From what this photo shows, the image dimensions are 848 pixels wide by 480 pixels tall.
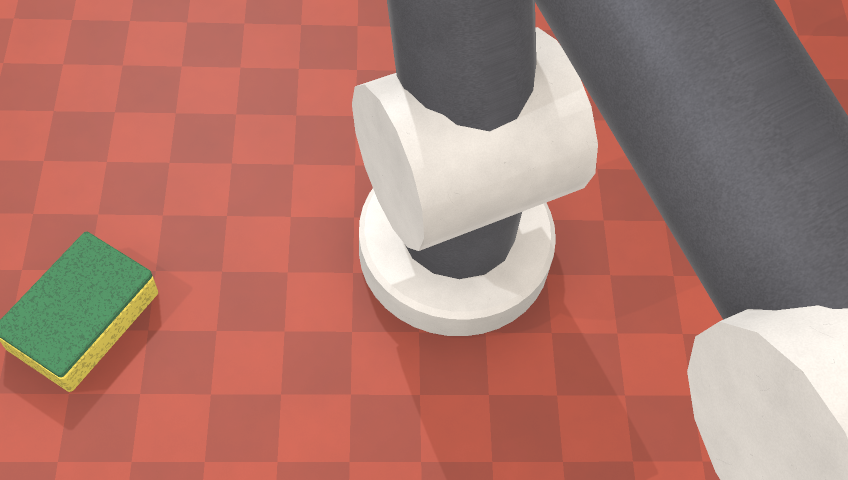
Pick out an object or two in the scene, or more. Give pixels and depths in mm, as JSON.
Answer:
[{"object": "sponge", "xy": [77, 310], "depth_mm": 714}]

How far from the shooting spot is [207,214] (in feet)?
2.607

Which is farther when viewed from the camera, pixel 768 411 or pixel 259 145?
pixel 259 145

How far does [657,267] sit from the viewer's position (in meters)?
0.791

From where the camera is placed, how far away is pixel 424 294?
73.0 centimetres

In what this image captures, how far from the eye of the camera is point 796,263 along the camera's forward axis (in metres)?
0.391

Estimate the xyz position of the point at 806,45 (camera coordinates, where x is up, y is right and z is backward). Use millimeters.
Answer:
(168, 331, -911)

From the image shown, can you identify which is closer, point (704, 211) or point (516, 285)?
point (704, 211)

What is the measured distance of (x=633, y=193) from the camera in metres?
0.824

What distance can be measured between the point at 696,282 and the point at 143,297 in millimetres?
403

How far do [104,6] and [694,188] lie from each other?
0.638 metres

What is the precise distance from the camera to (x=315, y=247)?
0.785 metres

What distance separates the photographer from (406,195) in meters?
0.628

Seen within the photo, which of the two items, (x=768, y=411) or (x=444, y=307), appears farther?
(x=444, y=307)

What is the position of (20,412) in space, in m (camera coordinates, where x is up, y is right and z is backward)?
(-0.116, -0.271, -0.709)

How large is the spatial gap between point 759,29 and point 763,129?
0.134 feet

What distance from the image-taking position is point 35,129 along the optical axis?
0.826m

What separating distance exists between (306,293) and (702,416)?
37.9 centimetres
